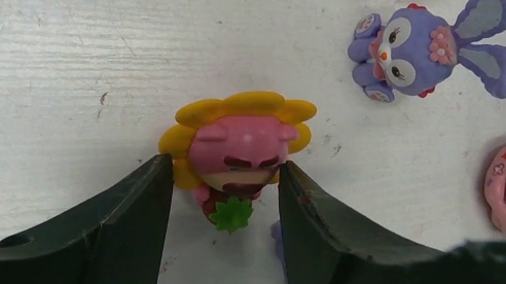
The breadth of the green flower is about 0.016 metres.
The range from the camera to the green flower is 0.157 metres.
